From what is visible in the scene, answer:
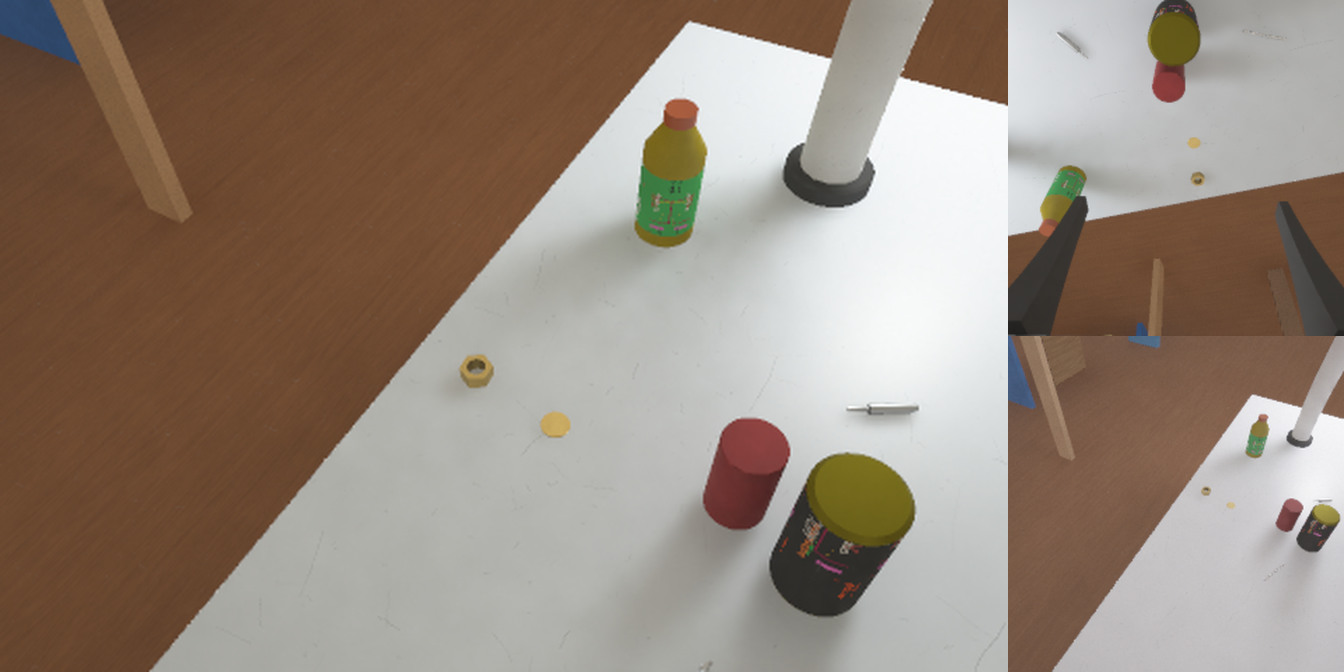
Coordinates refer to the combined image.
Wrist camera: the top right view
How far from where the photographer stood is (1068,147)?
24.09 inches

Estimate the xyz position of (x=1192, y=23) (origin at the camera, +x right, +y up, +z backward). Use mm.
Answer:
(20, 173, -355)

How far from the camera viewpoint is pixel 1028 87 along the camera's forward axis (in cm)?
53.5

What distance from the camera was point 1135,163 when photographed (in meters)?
0.635

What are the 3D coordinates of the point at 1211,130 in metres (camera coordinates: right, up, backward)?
(0.067, 0.073, -0.585)

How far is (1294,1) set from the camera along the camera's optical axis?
0.446 meters

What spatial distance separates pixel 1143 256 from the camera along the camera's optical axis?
188.8 cm

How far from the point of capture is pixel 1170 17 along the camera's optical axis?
13.81 inches

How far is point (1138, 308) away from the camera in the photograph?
7.326 feet

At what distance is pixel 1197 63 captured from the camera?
506 mm

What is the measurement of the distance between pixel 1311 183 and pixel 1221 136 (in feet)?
3.652

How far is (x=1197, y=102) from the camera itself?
54.9 cm

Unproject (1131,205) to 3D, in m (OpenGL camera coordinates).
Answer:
(-0.100, -0.083, -0.709)
